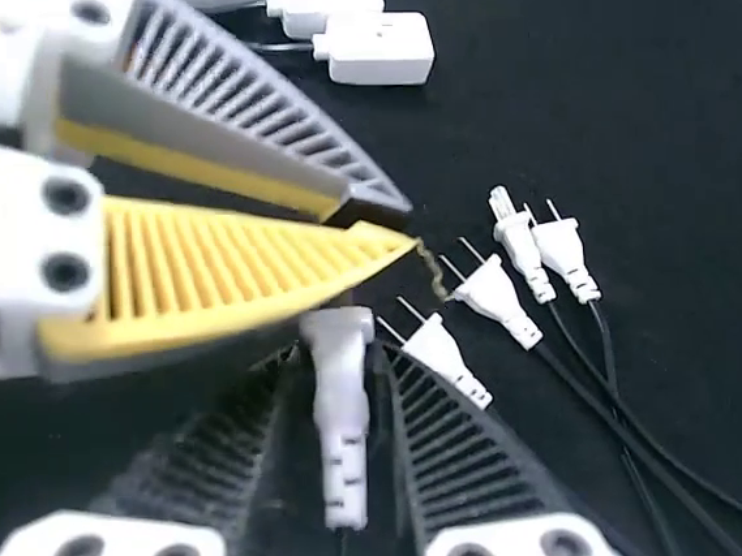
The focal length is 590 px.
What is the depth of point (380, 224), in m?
0.127
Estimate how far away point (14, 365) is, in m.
0.073
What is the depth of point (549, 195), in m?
0.270
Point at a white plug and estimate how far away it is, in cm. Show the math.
Location: (339, 410)
Endpoints: (337, 309), (337, 528)
Span in pixels = 528 − 309 = 219 px
Real span ≈ 4.4 cm
Depth = focal length × real span ÷ span in pixels = 590 × 4.4 ÷ 219 = 11.9 cm
